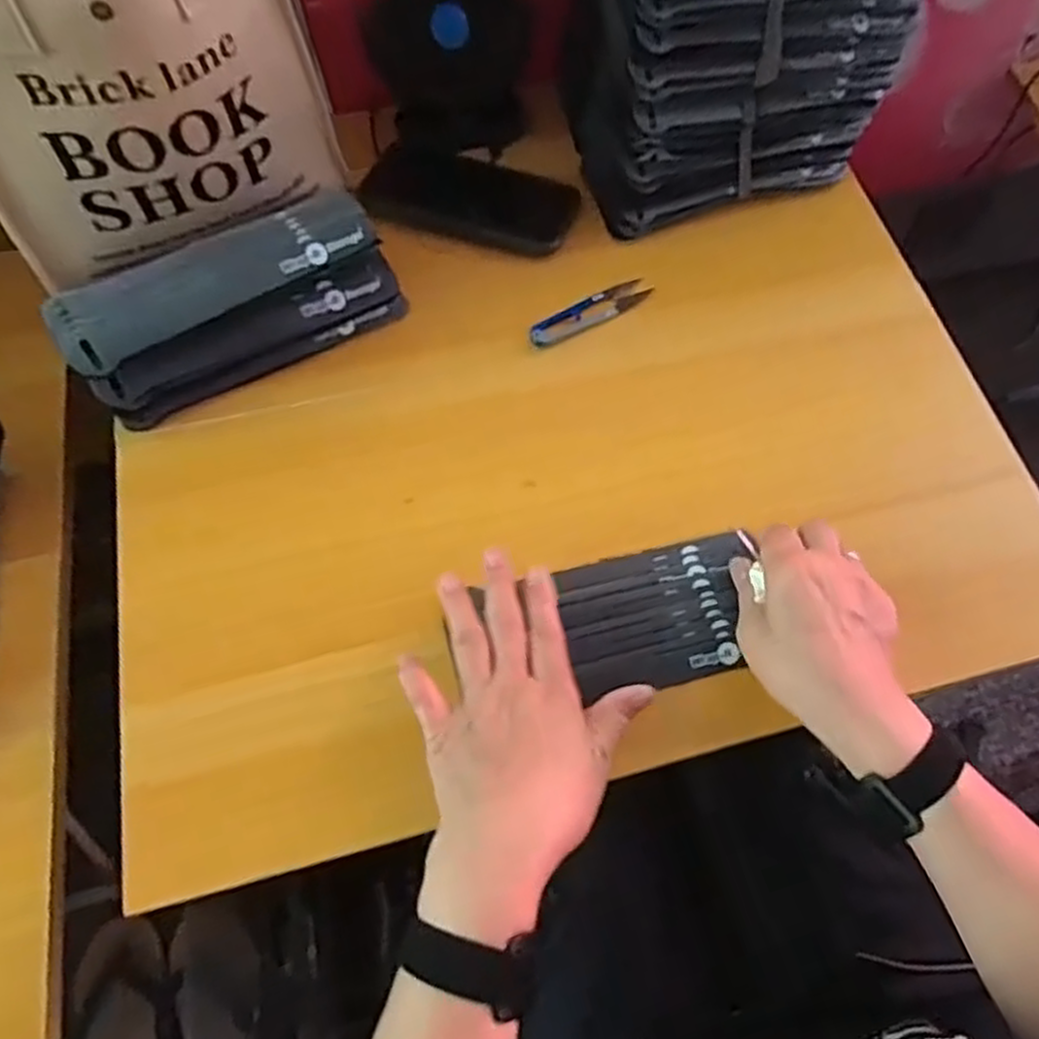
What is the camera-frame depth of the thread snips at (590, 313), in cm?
57.2
